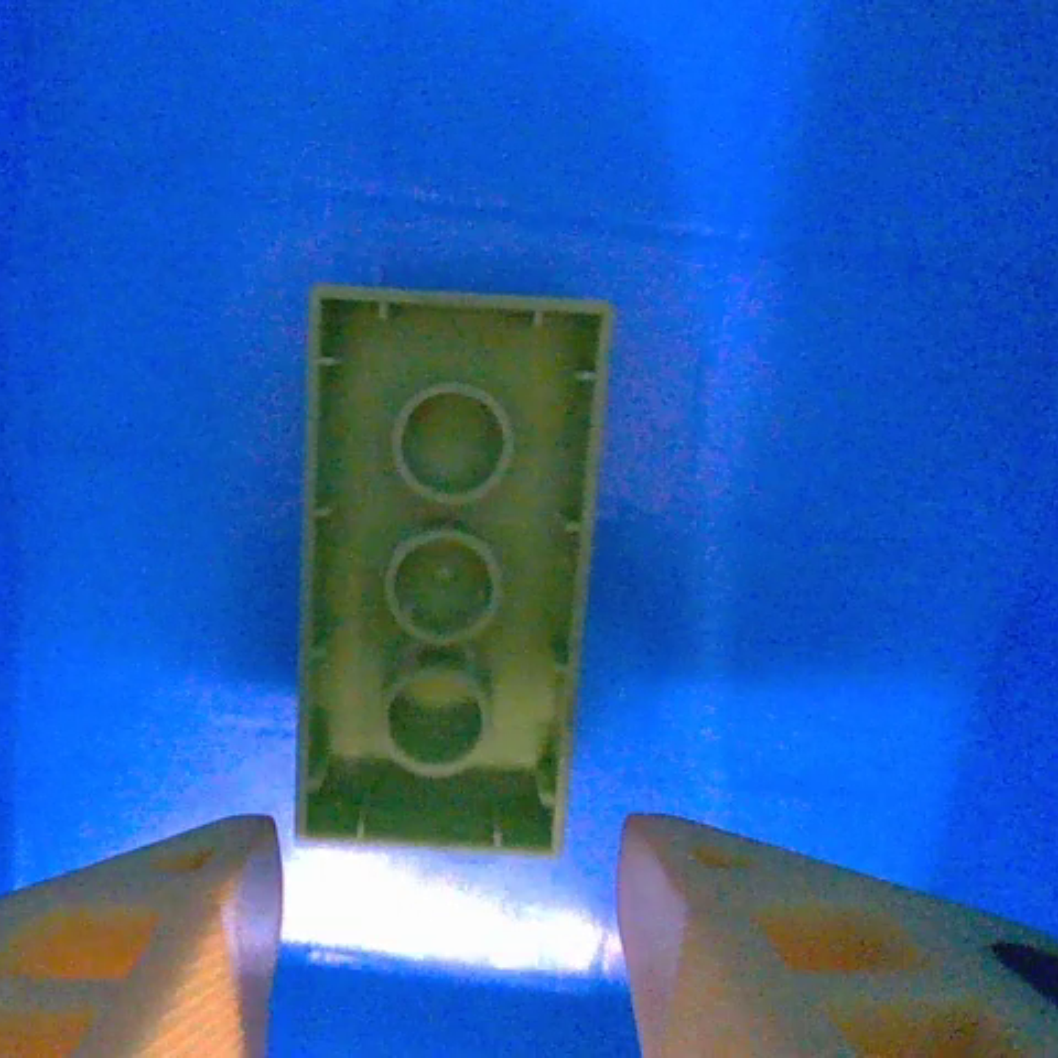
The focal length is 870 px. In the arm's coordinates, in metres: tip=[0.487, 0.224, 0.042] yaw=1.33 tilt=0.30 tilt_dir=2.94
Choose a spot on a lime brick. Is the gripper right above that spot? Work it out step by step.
Lime brick: at (441, 574)
Where the gripper would land: (448, 816)
Error right in the picture ≈ 0.000 m
Error up in the picture ≈ 0.029 m
Picture right, in the arm's axes = (cos(yaw), sin(yaw)) = (cos(1.33), sin(1.33)) = (0.238, 0.971)
Picture up, in the arm's axes = (-sin(yaw), cos(yaw)) = (-0.971, 0.238)
Move = error right · picture right + error up · picture up = 0.000 · (0.238, 0.971) + 0.029 · (-0.971, 0.238) = (-0.028, 0.007) m
Goal = tip + move = (0.487, 0.224) + (-0.028, 0.007) = (0.459, 0.231) m
Length of the move = √((-0.028)² + 0.007²) = 0.029 m
Lined up (within 0.02 m)? 0.029 ≥ 0.02, so no
